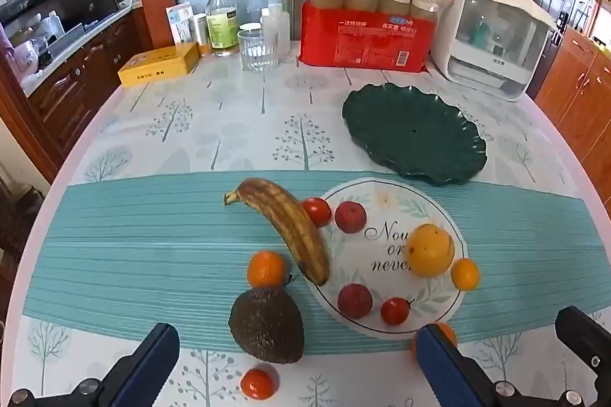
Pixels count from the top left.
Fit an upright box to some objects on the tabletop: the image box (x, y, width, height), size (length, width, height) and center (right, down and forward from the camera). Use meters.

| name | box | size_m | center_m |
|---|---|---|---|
| avocado | [228, 287, 76, 77] | [0.058, 0.058, 0.059] | [-0.031, 0.107, 0.223] |

